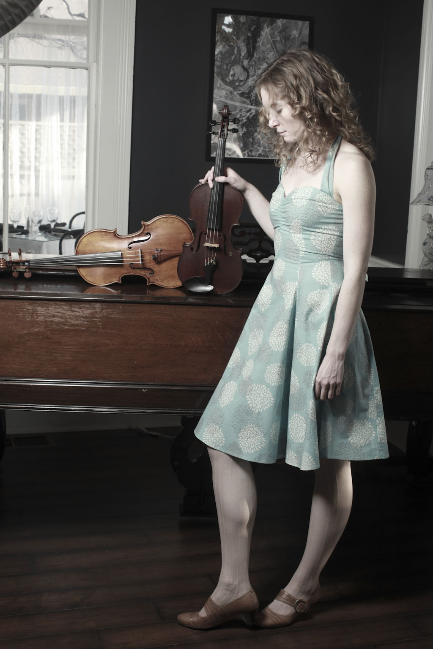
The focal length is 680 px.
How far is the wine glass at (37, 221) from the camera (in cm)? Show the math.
Edges: (37, 209), (34, 237)
Real size ≈ 16.7 cm
Apparent size = √((37 − 34)² + (237 − 209)²) = 28 px
Depth = focal length × real size / apparent size = 680 × 16.7 / 28 = 405.6 cm
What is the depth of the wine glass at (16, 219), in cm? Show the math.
Edges: (15, 206), (14, 229)
Real size ≈ 13.3 cm
Apparent size = √((15 − 14)² + (229 − 206)²) = 23 px
Depth = focal length × real size / apparent size = 680 × 13.3 / 23 = 393.2 cm
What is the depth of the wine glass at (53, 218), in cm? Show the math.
Edges: (52, 206), (52, 228)
Real size ≈ 13.0 cm
Apparent size = 228 − 206 = 22 px
Depth = focal length × real size / apparent size = 680 × 13.0 / 22 = 401.8 cm
